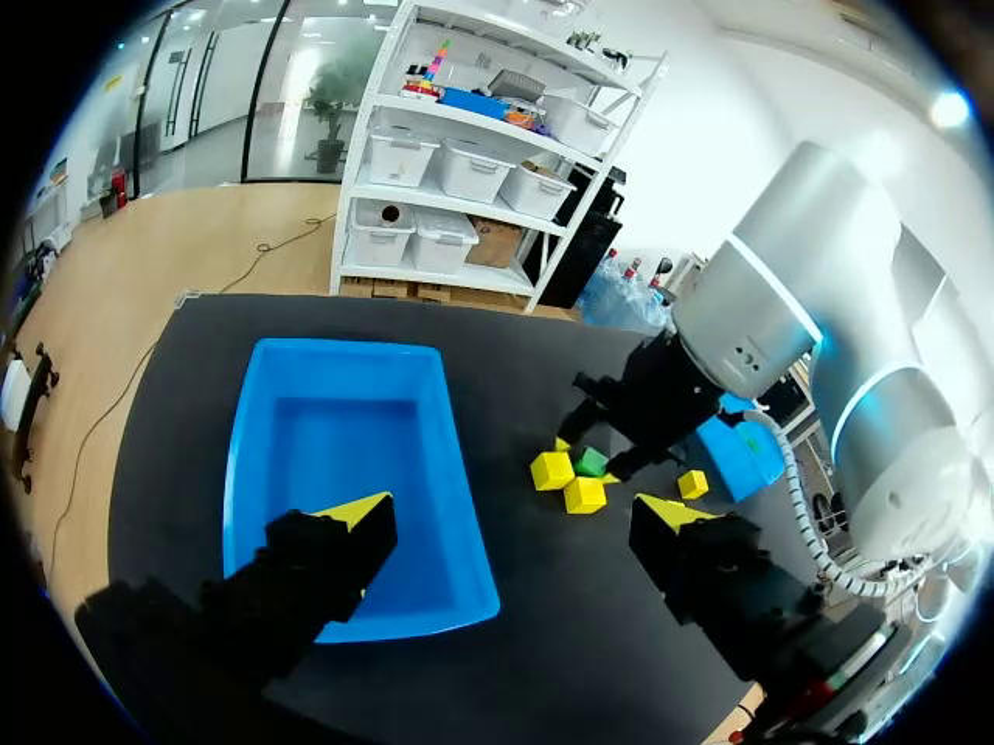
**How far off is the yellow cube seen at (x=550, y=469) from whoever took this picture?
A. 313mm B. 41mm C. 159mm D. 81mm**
A

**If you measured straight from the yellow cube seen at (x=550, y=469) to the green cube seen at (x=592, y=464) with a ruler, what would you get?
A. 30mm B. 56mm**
B

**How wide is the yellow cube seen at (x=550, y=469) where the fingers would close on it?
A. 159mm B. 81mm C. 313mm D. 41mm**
D

